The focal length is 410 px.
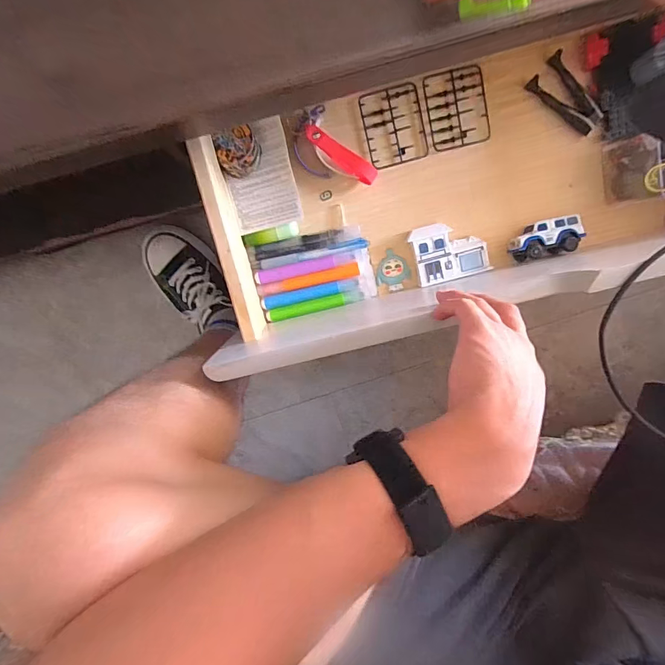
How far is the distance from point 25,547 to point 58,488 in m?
0.032

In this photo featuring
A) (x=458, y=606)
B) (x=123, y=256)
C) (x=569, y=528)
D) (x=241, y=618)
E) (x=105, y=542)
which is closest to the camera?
(x=241, y=618)

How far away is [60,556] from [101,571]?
0.075 feet

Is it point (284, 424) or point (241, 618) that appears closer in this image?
point (241, 618)

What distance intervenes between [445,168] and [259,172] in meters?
0.220

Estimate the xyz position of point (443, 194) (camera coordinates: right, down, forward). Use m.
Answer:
(0.136, -0.169, 0.500)

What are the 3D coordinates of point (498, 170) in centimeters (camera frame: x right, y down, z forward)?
(20.1, -19.6, 49.6)

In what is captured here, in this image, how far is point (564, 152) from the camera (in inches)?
19.48

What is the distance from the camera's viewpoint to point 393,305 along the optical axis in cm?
52.7

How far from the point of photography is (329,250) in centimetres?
50.0

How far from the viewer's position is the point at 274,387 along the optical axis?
770mm

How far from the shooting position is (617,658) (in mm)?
286

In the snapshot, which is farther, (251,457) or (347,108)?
(251,457)

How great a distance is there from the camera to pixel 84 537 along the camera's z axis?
8.41 inches

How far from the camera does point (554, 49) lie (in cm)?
46.1

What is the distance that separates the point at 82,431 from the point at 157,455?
2.10 inches

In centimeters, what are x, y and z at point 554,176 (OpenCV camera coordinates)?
(27.3, -19.2, 50.4)

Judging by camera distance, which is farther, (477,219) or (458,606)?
(477,219)

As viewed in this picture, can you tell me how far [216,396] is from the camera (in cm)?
39.4

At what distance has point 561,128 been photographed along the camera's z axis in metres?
0.486

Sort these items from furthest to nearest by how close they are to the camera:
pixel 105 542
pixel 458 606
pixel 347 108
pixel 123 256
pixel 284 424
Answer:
pixel 284 424 → pixel 123 256 → pixel 347 108 → pixel 458 606 → pixel 105 542

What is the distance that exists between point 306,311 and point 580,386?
1.886 ft

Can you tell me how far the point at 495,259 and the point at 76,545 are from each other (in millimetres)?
499
